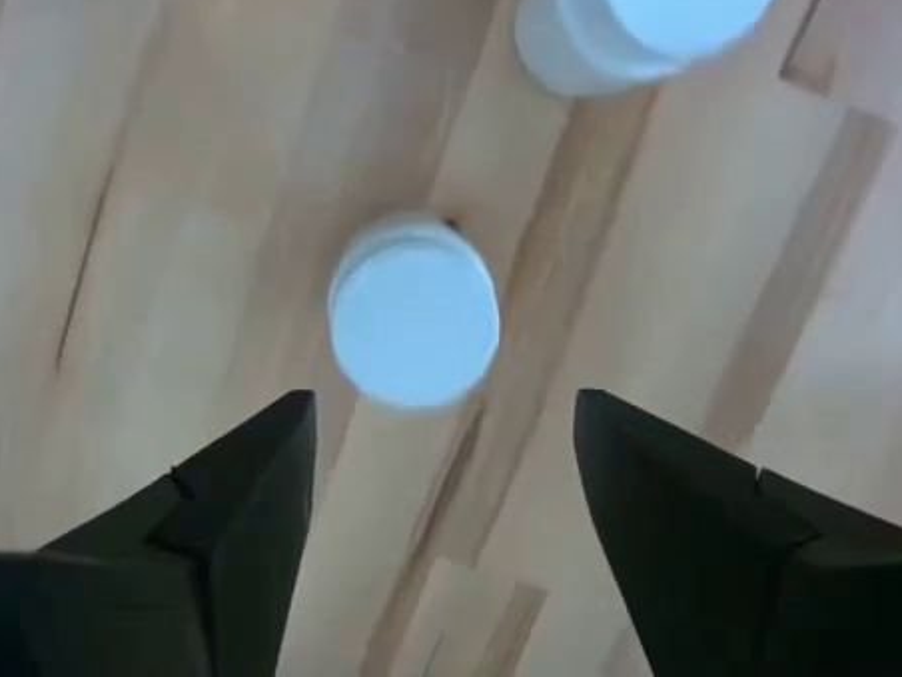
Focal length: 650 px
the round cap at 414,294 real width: 34 millimetres.
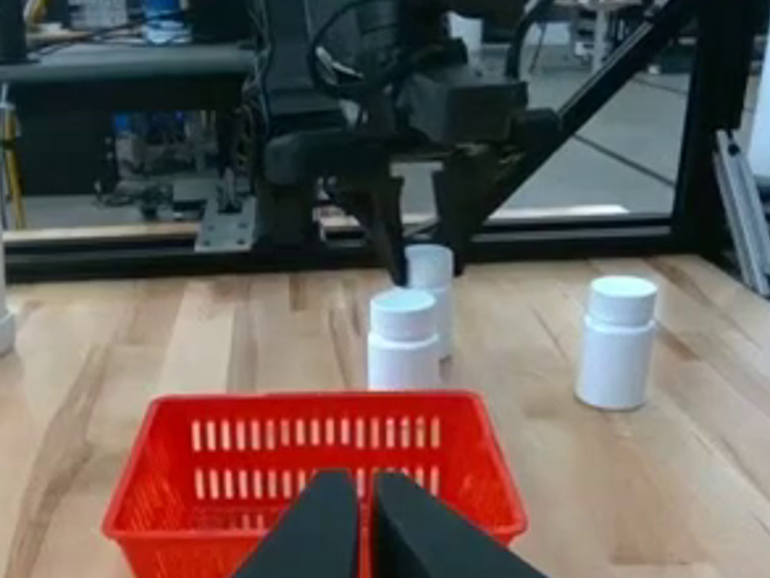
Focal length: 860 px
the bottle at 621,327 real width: 39 millimetres.
